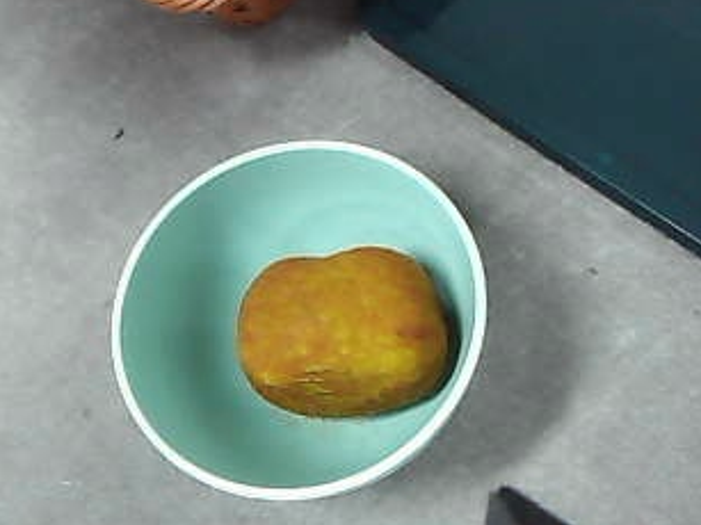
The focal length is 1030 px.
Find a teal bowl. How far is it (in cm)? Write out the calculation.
Location: (275, 202)
Edge pixels: (299, 142), (299, 498)
Apparent size = 498 − 142 = 356 px
Physical size ≈ 11.9 cm
Distance = focal length × physical size ÷ apparent size = 1030 × 11.9 ÷ 356 = 34.4 cm
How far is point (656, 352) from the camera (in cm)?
33.7
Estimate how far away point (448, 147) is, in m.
0.389
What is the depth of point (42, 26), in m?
0.473
